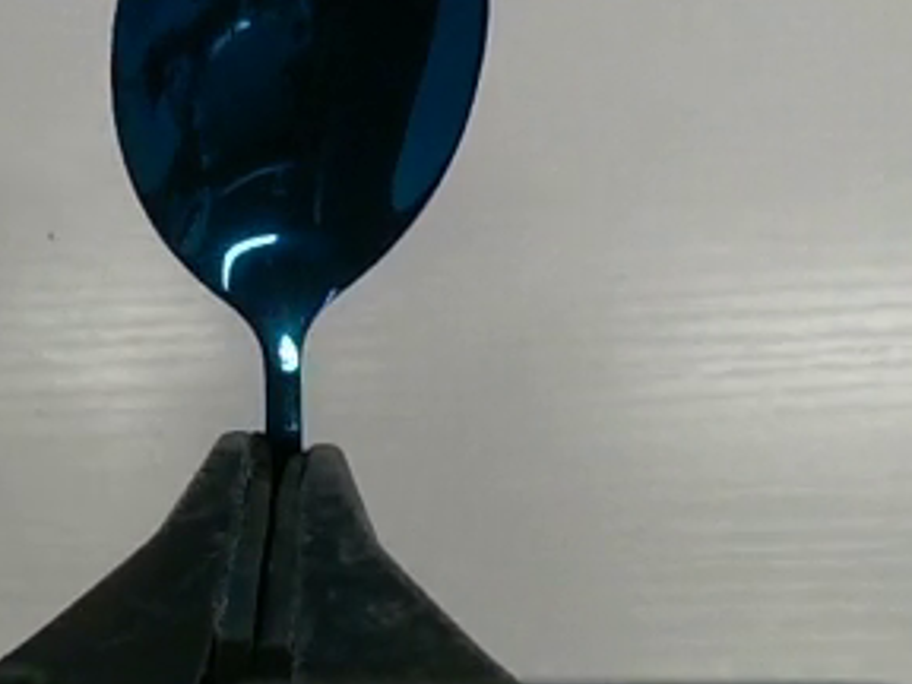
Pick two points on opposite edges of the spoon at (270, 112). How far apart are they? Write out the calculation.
Physical span: about 3.9 cm
Opposite edges: (115, 29), (428, 196)
Span in the image = sqrt((428 - 115)^2 + (196 - 29)^2) = 355 px
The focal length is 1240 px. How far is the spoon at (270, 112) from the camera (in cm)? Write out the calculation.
Distance from the camera = focal length * physical span / span in the image = 1240 * 3.9 / 355 = 13.6 cm
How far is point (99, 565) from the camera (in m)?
0.265
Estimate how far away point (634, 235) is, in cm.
27.7
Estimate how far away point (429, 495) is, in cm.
27.1
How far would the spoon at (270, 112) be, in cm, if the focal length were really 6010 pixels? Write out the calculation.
Distance from the camera = focal length * physical span / span in the image = 6010 * 3.9 / 355 = 66.0 cm
